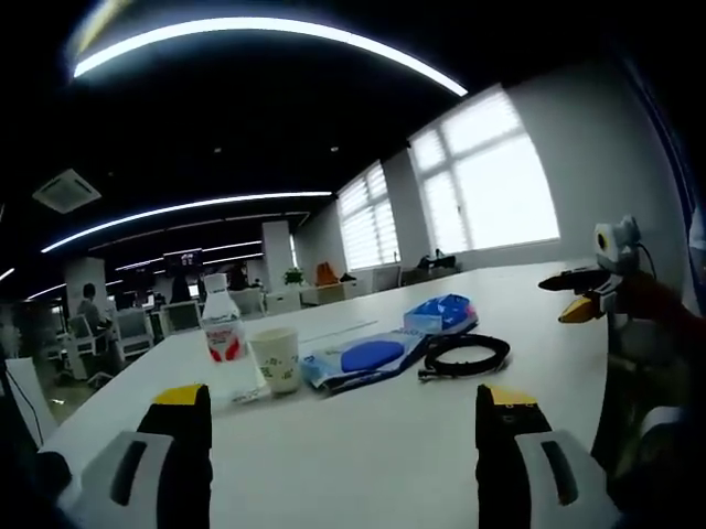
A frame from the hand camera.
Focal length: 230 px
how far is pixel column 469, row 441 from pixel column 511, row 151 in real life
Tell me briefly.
Around 2.71 meters, point to point.

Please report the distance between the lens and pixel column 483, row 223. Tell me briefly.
2.25 meters.

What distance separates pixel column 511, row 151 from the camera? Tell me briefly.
About 1.74 meters from the camera.

